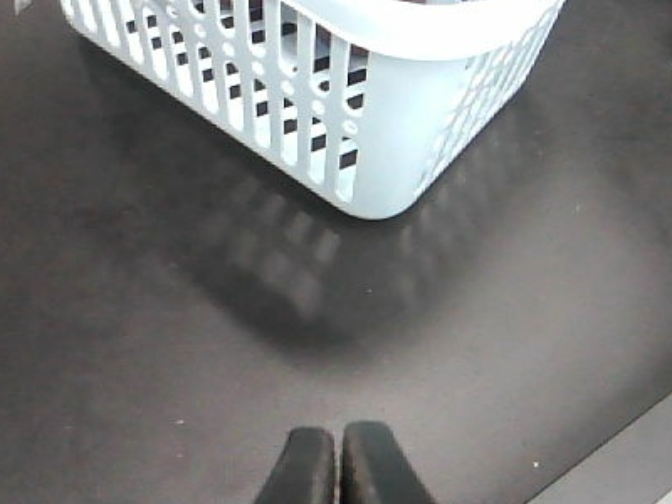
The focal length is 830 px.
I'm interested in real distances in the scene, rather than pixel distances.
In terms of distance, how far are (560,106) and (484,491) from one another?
0.738 feet

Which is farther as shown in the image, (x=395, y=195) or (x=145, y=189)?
(x=145, y=189)

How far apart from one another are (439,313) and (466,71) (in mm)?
115

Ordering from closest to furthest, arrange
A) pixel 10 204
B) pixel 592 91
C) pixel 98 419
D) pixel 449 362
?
pixel 98 419 → pixel 449 362 → pixel 10 204 → pixel 592 91

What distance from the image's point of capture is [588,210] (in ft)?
1.385

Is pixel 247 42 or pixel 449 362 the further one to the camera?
pixel 449 362

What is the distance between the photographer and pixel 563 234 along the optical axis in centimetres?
41.3

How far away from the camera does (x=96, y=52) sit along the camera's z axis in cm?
45.1

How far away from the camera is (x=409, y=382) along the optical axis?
14.29 inches

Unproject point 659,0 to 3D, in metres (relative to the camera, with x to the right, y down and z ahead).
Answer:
(0.198, -0.154, 0.517)

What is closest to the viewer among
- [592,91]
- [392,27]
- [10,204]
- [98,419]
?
[392,27]

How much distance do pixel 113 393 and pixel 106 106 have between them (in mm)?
161

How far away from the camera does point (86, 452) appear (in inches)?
13.13

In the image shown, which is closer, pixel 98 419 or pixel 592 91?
pixel 98 419

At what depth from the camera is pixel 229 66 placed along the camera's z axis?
1.305 feet

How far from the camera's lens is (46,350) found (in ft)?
1.169

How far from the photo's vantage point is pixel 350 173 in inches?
15.11

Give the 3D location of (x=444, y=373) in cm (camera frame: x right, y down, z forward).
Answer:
(4.8, 5.5, 36.7)

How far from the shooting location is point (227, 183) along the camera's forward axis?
1.355 feet

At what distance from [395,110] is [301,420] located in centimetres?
13.5

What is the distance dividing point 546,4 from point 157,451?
22.7 centimetres

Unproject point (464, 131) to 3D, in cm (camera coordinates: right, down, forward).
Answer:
(6.1, -5.7, 39.8)

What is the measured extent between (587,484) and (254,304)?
161 millimetres
